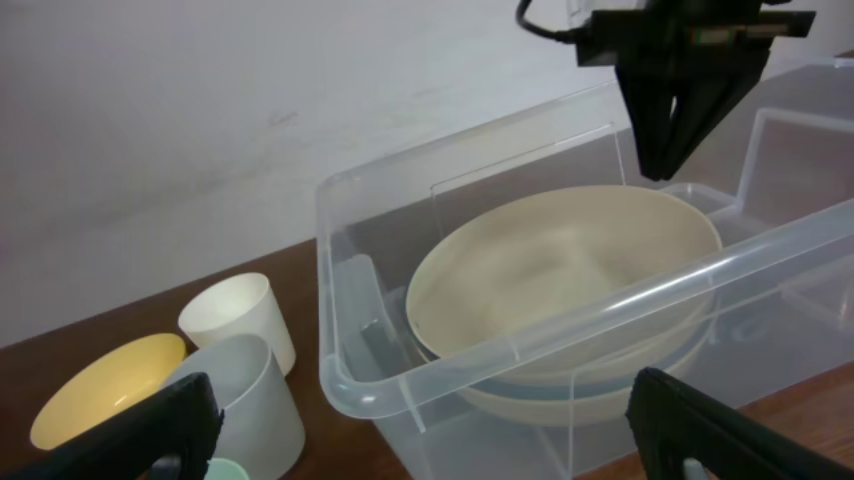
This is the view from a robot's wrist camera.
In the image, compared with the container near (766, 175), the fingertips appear lower.
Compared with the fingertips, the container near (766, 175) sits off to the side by 29.1 cm right.
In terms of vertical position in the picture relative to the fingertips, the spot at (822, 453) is further down.
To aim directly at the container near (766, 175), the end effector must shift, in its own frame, down.
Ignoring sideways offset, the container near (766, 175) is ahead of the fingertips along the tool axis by 28.7 cm.
